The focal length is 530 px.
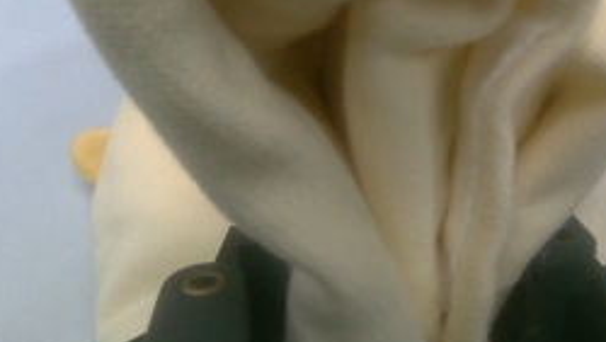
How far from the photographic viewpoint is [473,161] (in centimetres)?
6.0

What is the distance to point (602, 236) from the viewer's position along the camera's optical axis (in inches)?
6.80

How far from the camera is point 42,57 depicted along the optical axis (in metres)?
0.201

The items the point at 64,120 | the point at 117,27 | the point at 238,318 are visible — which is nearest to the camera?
the point at 117,27

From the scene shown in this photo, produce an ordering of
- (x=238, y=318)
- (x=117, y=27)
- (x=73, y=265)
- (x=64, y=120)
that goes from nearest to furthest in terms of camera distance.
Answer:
(x=117, y=27)
(x=238, y=318)
(x=73, y=265)
(x=64, y=120)

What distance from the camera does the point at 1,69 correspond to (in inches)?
7.73

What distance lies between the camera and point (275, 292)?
0.076 metres

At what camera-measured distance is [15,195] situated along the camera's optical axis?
0.170m

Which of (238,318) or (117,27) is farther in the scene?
(238,318)

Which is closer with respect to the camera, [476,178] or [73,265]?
[476,178]

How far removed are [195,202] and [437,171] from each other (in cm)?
8.6

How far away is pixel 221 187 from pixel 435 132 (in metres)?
0.025

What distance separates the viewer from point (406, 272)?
67 millimetres

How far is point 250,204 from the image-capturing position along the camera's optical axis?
0.187ft

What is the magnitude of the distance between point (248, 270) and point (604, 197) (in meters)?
0.154

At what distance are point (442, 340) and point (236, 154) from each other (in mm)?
40

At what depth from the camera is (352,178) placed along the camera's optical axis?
0.063 metres

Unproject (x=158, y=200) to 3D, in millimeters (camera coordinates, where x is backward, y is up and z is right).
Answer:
(-141, -8, -37)

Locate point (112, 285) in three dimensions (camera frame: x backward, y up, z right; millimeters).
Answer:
(-141, -30, -49)

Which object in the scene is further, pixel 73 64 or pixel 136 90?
pixel 73 64

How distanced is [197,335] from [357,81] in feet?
0.116

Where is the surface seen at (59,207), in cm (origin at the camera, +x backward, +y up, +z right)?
(-16.9, -1.1, -7.5)
